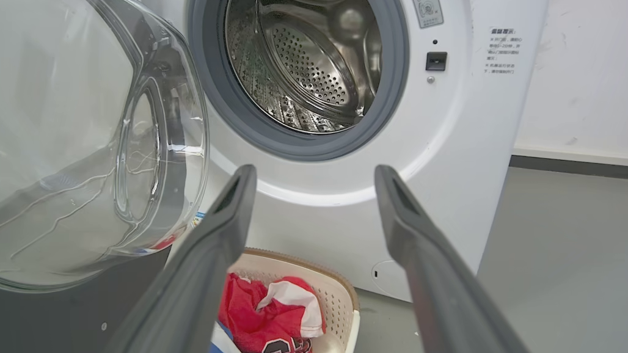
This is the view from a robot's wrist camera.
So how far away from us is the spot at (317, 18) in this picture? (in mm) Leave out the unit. 730
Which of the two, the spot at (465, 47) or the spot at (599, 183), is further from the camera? spot at (599, 183)
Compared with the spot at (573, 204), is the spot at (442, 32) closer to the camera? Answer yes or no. yes
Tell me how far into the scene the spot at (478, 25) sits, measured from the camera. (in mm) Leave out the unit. 300
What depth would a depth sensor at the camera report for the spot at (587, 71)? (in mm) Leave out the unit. 760
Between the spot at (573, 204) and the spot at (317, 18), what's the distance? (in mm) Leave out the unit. 847
